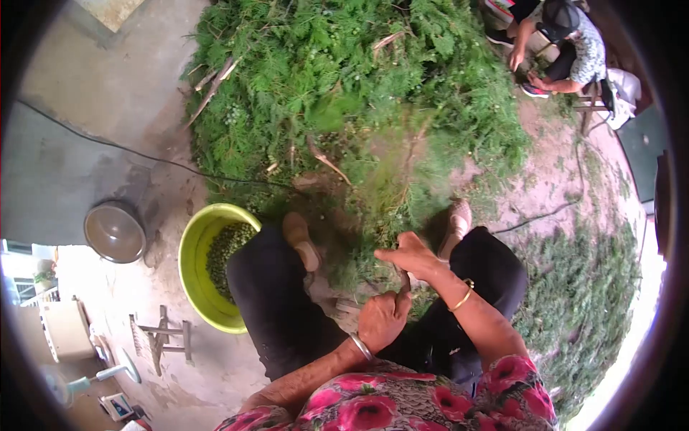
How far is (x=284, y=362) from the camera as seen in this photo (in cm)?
33.0

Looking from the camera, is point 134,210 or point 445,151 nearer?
point 445,151

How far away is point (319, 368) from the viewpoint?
0.262 meters

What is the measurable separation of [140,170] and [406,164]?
4.810 feet

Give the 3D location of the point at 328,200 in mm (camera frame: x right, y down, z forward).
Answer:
(-26, -24, 814)

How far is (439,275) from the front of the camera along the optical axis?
1.017 ft

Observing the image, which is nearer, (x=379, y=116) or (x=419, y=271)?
(x=419, y=271)

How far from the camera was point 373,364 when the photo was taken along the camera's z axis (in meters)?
0.303

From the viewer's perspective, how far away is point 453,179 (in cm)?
75.0

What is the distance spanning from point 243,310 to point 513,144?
1.072 meters

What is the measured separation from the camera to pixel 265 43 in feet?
1.784

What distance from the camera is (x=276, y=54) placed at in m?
0.574

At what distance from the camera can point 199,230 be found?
738 mm

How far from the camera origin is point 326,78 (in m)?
0.627

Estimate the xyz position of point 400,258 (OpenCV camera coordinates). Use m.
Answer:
(0.112, 0.088, 0.361)

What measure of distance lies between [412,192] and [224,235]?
2.430ft

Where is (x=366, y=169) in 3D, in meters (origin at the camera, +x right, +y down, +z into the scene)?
(0.117, -0.136, 0.803)

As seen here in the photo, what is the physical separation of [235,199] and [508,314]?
3.183ft

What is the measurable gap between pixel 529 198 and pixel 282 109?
1.032 metres

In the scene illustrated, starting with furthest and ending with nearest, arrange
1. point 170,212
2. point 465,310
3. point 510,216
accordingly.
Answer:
point 170,212
point 510,216
point 465,310

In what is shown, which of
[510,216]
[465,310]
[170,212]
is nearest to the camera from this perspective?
[465,310]

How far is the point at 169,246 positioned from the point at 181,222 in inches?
6.91

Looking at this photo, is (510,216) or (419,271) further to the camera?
(510,216)
